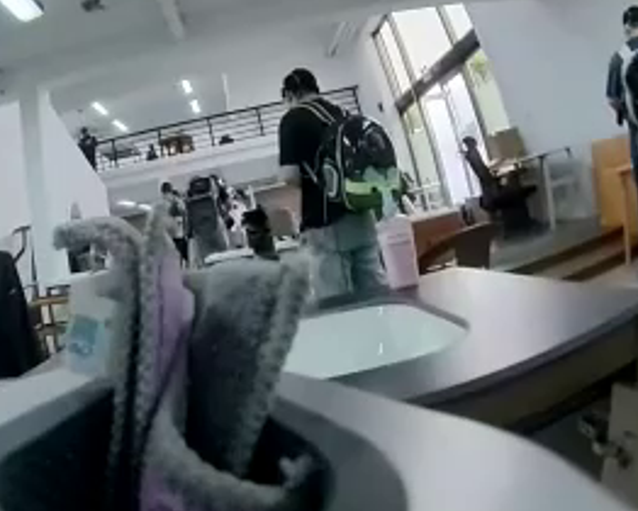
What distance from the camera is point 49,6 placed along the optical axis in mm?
1844

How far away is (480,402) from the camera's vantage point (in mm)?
369

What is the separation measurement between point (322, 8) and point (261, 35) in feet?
2.014

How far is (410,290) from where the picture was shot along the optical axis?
2.483ft

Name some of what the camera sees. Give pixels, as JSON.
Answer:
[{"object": "cloth", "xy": [176, 385]}]

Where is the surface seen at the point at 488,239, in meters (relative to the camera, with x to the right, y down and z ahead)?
(1.073, -0.075, 2.438)

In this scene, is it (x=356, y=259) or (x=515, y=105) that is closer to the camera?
(x=356, y=259)

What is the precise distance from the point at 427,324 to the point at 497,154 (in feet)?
15.099

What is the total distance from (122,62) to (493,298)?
3.344 meters

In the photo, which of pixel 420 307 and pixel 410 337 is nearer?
pixel 410 337

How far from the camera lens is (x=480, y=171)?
425.4cm

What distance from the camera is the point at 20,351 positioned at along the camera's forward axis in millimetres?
1195

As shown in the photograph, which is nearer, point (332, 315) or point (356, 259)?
point (332, 315)

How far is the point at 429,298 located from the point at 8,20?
10.863 feet

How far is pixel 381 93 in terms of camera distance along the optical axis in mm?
5774

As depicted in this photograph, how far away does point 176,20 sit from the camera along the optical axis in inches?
95.21

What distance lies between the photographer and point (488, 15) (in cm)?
404.6

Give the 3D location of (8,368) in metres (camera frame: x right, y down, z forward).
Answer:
(-1.201, 0.541, 1.150)
